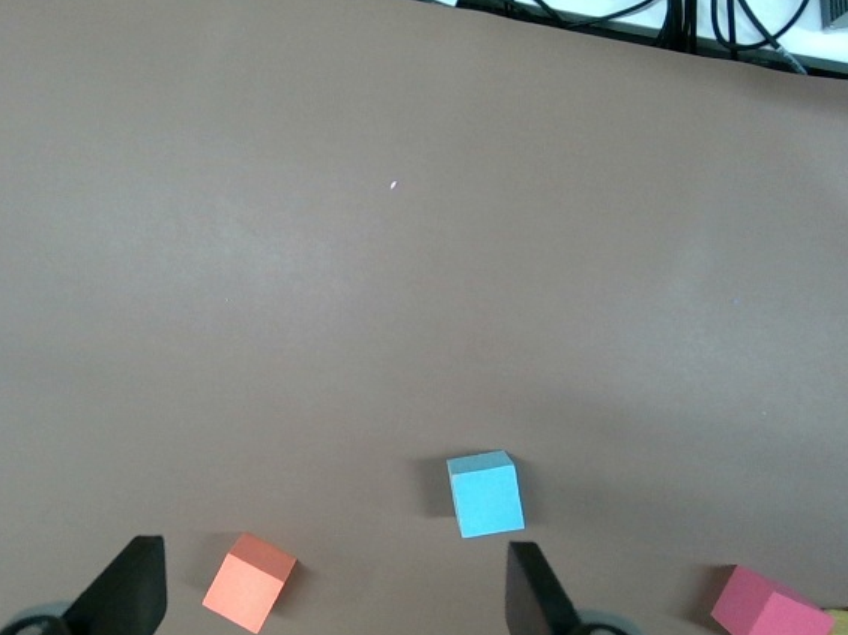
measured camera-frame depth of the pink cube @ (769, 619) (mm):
522
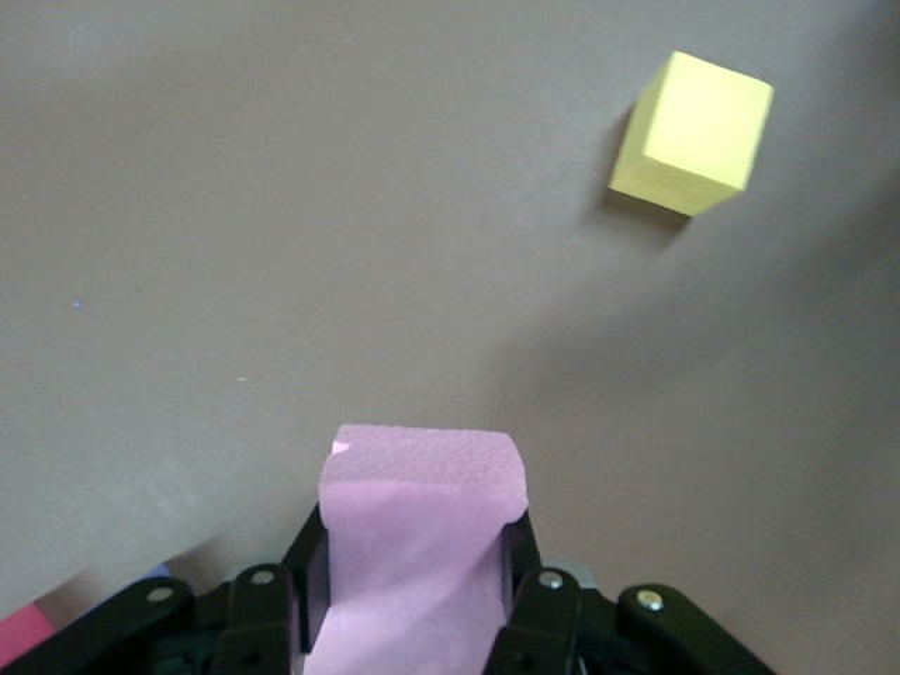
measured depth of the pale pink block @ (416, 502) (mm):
139
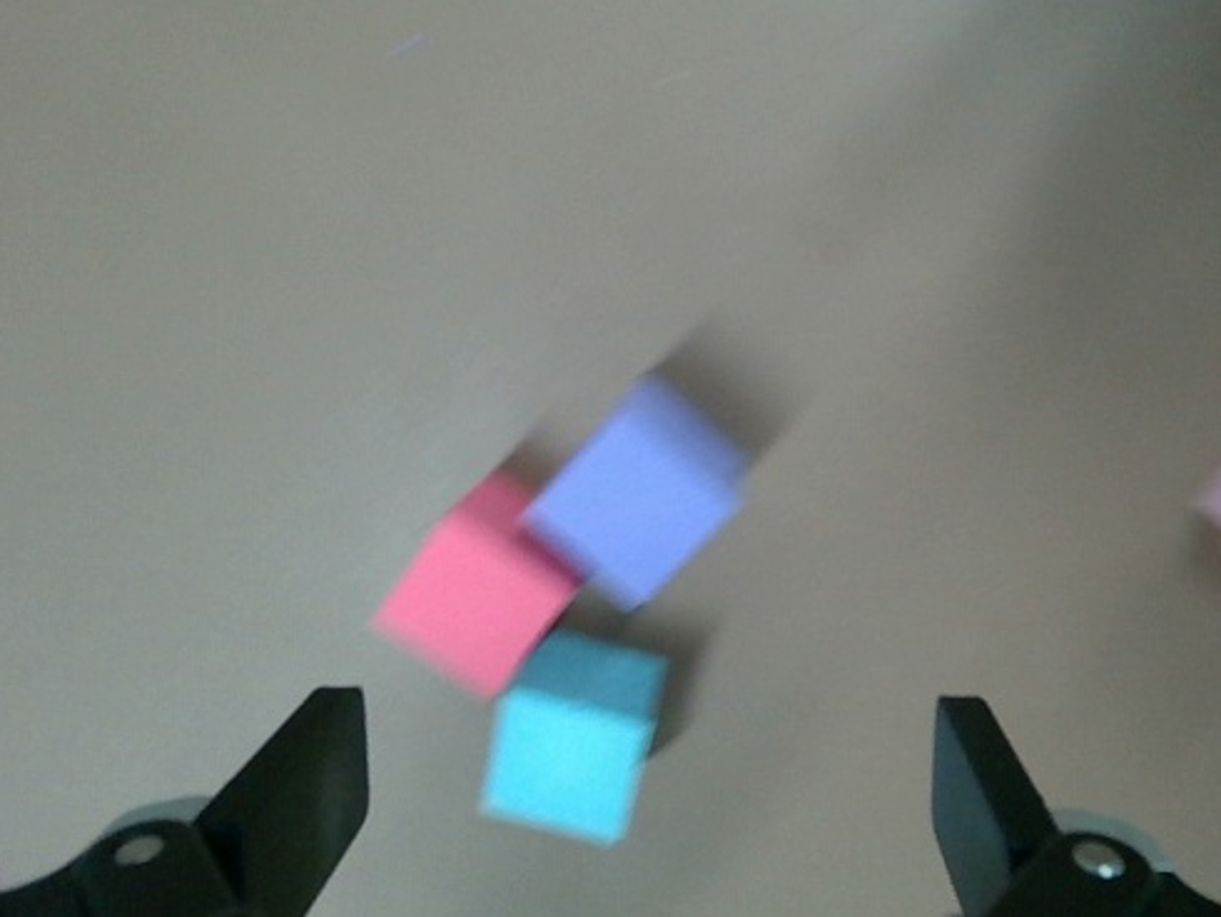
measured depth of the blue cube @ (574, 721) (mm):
401
